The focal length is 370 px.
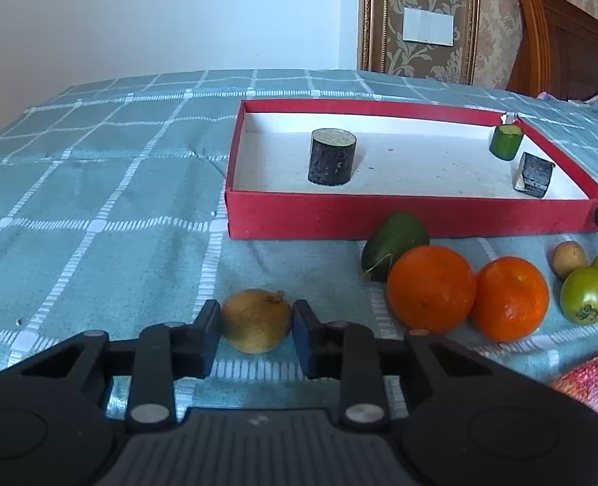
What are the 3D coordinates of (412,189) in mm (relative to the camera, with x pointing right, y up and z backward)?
(89, 40, -276)

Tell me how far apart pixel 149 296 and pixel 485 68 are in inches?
48.38

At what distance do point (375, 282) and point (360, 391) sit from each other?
0.128 metres

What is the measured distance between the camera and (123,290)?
0.181 m

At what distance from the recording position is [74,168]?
289 millimetres

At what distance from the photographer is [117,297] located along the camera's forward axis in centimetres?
17.6

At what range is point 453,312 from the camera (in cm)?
15.4

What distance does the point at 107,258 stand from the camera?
20.1 cm

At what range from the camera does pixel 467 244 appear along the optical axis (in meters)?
0.228

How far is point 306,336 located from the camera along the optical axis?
10.9cm

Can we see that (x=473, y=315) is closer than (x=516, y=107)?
Yes

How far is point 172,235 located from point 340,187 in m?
0.128

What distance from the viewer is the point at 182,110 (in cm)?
42.0

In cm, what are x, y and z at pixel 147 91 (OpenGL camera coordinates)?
(-23.8, 24.2, -51.4)

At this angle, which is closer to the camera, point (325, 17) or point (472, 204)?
point (472, 204)

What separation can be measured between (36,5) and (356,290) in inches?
36.21

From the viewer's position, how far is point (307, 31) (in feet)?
2.649

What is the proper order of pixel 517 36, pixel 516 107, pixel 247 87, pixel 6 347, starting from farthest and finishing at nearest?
pixel 517 36
pixel 516 107
pixel 247 87
pixel 6 347

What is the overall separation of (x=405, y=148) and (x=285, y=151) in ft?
0.390

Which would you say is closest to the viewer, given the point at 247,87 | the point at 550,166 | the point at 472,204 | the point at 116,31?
the point at 472,204

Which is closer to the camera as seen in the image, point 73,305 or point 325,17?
point 73,305

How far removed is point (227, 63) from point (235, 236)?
73.7 centimetres

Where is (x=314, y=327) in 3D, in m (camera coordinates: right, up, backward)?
(0.005, -0.026, -0.111)
